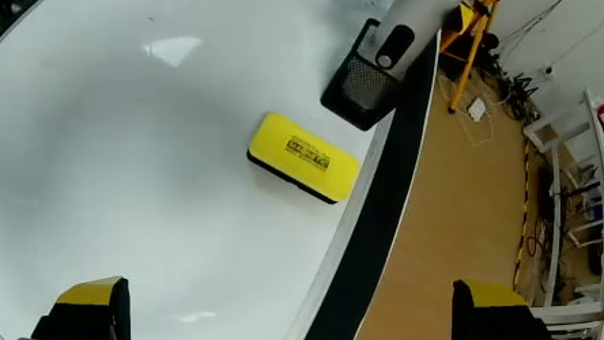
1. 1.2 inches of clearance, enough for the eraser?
no
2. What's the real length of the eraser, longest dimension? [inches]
about 4 inches
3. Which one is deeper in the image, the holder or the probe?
the holder
